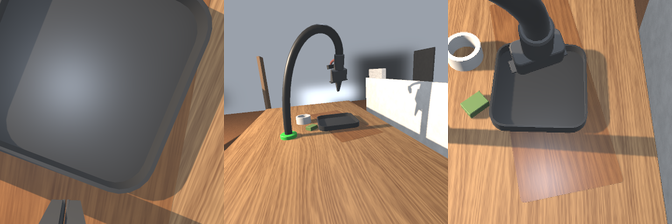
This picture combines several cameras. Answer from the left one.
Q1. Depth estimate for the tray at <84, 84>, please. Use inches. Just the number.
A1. 13.5

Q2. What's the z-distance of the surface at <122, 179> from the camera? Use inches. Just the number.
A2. 14.2

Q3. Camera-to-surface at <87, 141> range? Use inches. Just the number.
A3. 13.8

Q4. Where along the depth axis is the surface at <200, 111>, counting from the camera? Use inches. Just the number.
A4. 14.9

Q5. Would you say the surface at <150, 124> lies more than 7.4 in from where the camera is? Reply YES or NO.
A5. YES

